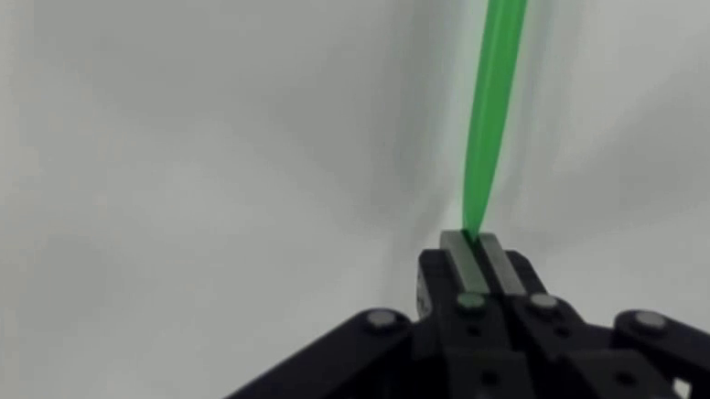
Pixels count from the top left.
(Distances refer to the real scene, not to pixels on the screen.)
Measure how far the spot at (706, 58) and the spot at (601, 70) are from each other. Approximately 0.9 inches
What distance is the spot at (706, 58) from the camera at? Approximately 5.9 inches
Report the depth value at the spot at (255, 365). Approximately 8.7 inches
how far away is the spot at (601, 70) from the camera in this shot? Approximately 6.0 inches
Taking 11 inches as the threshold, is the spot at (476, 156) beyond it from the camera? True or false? False
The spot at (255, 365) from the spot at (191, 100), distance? Approximately 4.0 inches
